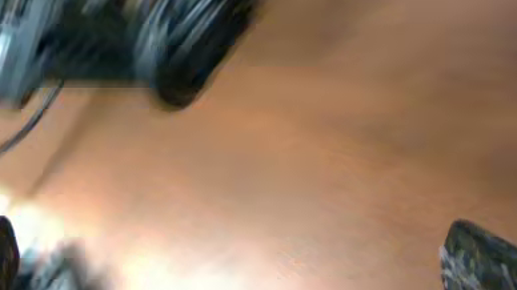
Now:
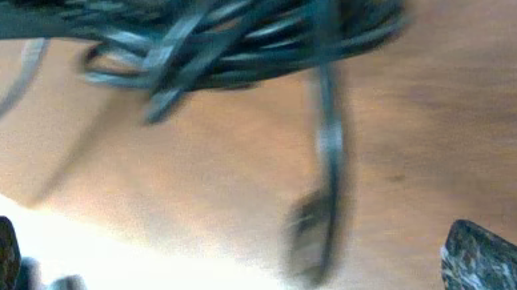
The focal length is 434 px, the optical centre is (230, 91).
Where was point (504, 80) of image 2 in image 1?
[354, 40]
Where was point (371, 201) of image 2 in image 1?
[275, 139]
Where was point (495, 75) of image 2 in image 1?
[349, 38]
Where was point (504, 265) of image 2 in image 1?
on the gripper
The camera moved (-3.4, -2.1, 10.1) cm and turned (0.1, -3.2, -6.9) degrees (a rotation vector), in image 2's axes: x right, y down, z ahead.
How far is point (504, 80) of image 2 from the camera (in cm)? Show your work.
Match in image 1: (354, 40)
Lens distortion: small
With the camera's turn undone = (354, 40) rotated by (-0.1, 3.2, 6.9) degrees = (386, 57)
Shift in x = 386 − 504 = -118 px
Pixels from centre = 386 − 230 = 156 px
Depth = (focal length × move right − pixels from centre × move ahead) ÷ shift = (434 × (-3.4) − 156 × 10.1) ÷ (-118) = (-1475.6 − 1575.6) ÷ (-118) = -3051.2 ÷ (-118) = 25.9 cm
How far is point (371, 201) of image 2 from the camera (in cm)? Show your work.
Match in image 1: (275, 139)
Lens distortion: small
With the camera's turn undone = (275, 139) rotated by (-0.1, 3.2, 6.9) degrees = (293, 147)
Shift in x = 293 − 371 = -78 px
Pixels from centre = 293 − 230 = 63 px
Depth = (focal length × move right − pixels from centre × move ahead) ÷ shift = (434 × (-3.4) − 63 × 10.1) ÷ (-78) = (-1475.6 − 636.3) ÷ (-78) = -2111.9 ÷ (-78) = 27.1 cm
